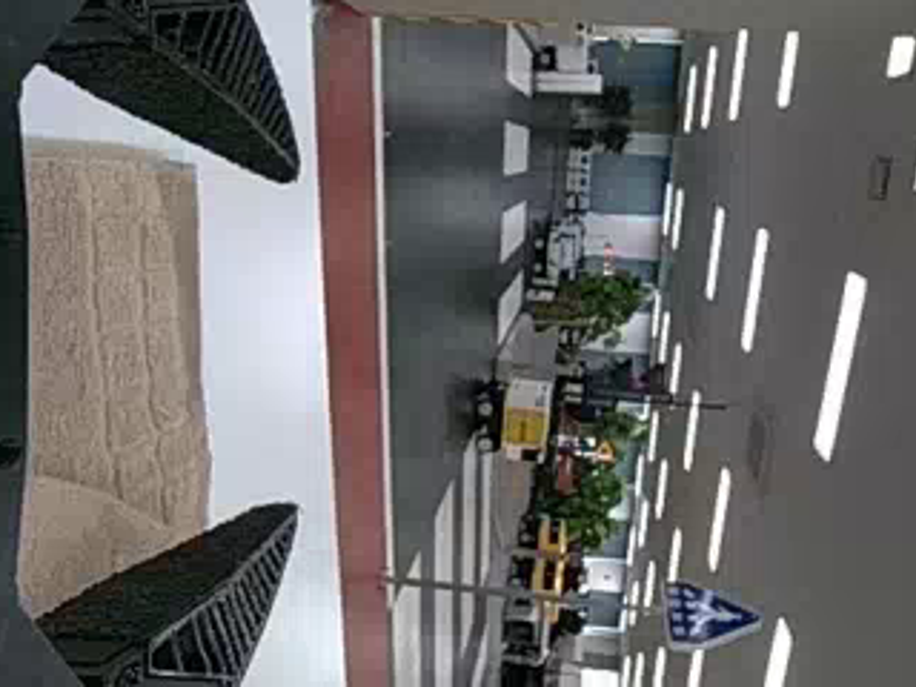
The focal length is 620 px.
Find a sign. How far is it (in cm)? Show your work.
Location: (708, 622)
Endpoints: (665, 616), (759, 616)
Span in the image = 759 - 665 = 94 px
Actual span ≈ 50.3 cm
Distance = focal length * actual span / span in the image = 620 * 50.3 / 94 = 331.8 cm
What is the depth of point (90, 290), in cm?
28.4
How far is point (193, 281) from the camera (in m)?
0.346
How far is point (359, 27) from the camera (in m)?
2.569
